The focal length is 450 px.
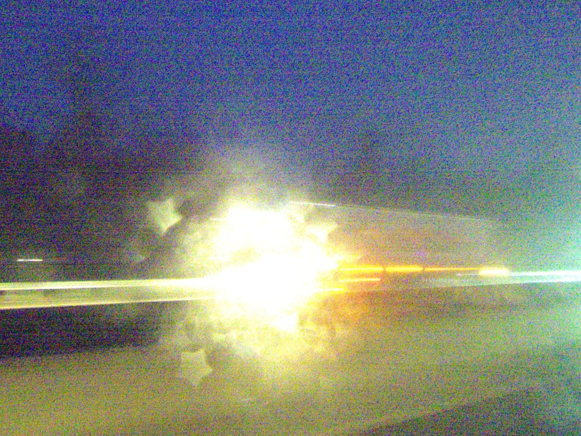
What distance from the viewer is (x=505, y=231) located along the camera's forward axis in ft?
94.7

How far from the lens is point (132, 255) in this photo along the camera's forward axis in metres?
36.3

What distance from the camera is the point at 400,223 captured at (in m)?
23.5

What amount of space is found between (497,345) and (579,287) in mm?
3731

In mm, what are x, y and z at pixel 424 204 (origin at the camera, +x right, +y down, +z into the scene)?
(7095, -644, 24882)

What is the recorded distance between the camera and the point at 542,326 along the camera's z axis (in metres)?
5.86

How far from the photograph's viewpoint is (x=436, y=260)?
81.8ft

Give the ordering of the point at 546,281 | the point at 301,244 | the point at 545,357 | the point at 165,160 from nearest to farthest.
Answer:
the point at 545,357 → the point at 546,281 → the point at 301,244 → the point at 165,160

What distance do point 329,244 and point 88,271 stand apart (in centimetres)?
1358

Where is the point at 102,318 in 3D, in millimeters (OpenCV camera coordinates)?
(-1680, 860, 3845)

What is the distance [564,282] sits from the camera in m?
8.25

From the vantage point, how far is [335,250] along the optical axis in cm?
2112

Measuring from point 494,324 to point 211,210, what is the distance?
2607 cm

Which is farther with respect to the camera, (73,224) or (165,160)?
(73,224)

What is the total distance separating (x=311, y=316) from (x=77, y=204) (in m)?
33.5

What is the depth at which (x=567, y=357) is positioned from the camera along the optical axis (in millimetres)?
5861

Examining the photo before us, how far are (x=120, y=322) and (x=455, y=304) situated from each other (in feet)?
13.9

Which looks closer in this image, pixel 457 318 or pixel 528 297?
pixel 457 318

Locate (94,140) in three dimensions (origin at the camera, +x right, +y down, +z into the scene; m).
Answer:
(-14.63, -5.54, 32.62)

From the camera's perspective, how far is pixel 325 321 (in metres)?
3.99

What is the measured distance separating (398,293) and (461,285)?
4.90 feet

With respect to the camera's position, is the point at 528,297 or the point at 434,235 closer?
the point at 528,297

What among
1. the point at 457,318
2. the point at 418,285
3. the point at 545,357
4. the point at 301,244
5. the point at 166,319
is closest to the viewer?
the point at 166,319
